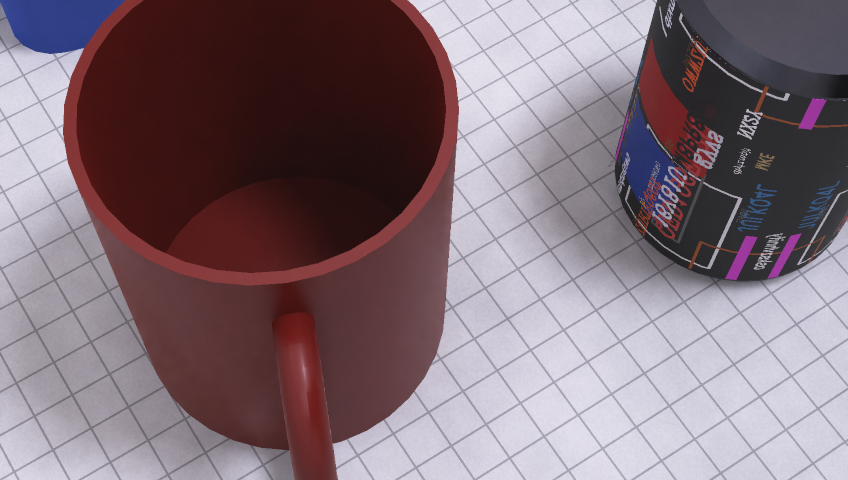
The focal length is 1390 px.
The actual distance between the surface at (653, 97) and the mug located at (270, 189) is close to 125 millimeters.
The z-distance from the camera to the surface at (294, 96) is 395 millimeters.
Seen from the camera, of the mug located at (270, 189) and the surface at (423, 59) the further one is the mug located at (270, 189).
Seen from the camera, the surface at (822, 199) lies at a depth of 378 millimeters.
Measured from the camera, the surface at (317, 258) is 423 millimeters away.
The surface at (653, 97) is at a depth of 379 millimeters.
